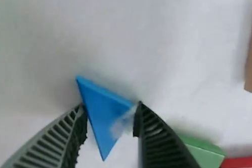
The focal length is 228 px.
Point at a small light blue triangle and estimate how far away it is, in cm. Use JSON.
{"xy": [101, 108], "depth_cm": 12.2}
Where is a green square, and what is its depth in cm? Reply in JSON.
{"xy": [202, 156], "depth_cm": 12.9}
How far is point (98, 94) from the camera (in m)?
0.119
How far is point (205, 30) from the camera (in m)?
0.112
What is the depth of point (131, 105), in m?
0.125
